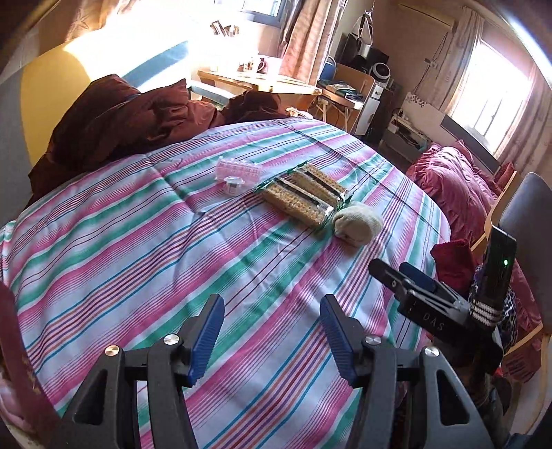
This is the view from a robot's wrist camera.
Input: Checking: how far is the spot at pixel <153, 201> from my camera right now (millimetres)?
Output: Roughly 250 millimetres.
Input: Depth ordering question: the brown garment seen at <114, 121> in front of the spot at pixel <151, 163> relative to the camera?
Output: Yes.
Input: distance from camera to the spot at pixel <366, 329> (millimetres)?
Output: It's roughly 189 millimetres from the lens.
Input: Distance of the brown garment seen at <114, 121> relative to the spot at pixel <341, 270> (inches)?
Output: Roughly 15 inches.
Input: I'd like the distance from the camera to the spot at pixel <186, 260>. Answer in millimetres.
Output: 211 millimetres, roughly.
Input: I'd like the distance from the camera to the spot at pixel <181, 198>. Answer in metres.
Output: The spot at pixel <181, 198> sits about 0.27 metres away.
